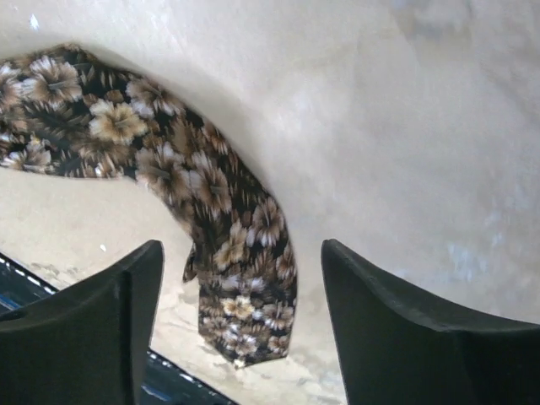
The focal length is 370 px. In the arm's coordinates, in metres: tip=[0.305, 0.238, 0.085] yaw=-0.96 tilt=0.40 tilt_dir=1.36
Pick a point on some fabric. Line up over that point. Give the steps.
Fabric: pixel (43, 113)
Going straight down, the gripper lands at: (279, 164)
Error right in the picture ≈ -0.108 m
Error up in the picture ≈ 0.036 m
Picture right, in the arm's axes = (cos(yaw), sin(yaw)) = (cos(-0.96), sin(-0.96)) = (0.574, -0.819)
Picture up, in the arm's axes = (-sin(yaw), cos(yaw)) = (0.819, 0.574)
Move = error right · picture right + error up · picture up = -0.108 · (0.574, -0.819) + 0.036 · (0.819, 0.574) = (-0.033, 0.109) m
Target = tip + move = (0.305, 0.238) + (-0.033, 0.109) = (0.272, 0.347) m
Distance to move = √((-0.033)² + 0.109²) = 0.114 m
Lined up before the move (within 0.02 m)? 0.114 ≥ 0.02, so no
